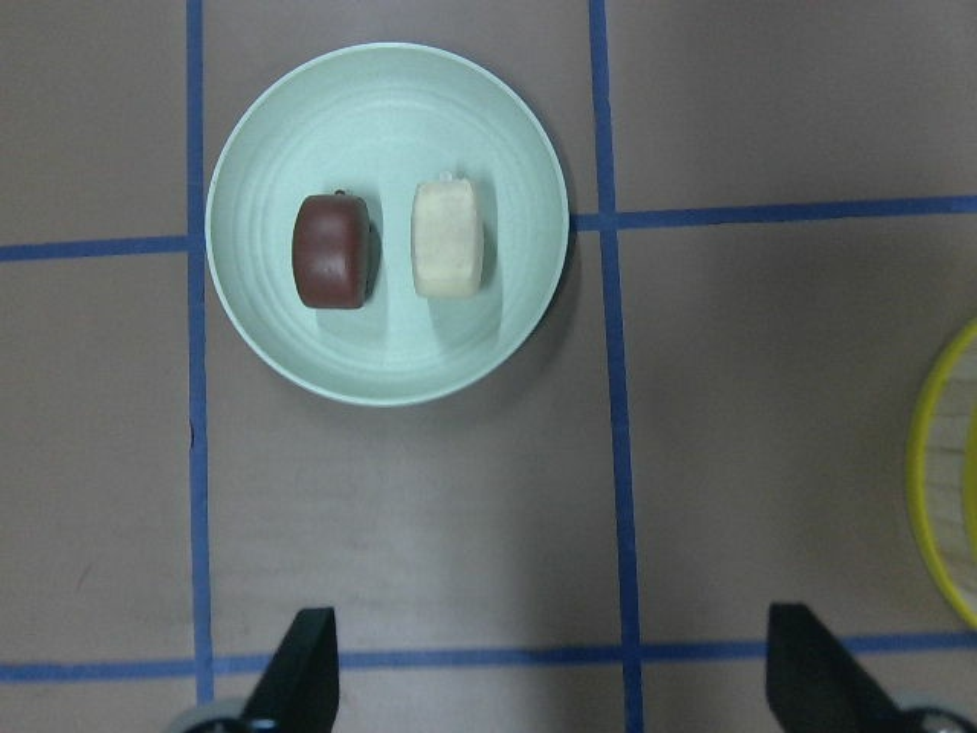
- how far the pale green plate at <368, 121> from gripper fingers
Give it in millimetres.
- Around 334mm to the pale green plate at <368, 121>.
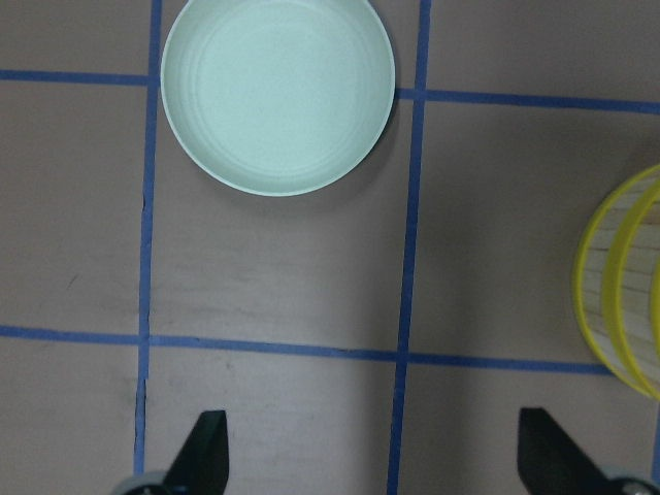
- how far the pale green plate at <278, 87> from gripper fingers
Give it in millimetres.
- Around 343mm to the pale green plate at <278, 87>.
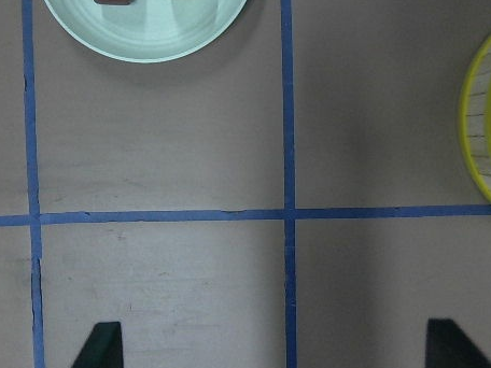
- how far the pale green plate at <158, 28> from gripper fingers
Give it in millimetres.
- Around 356mm to the pale green plate at <158, 28>.
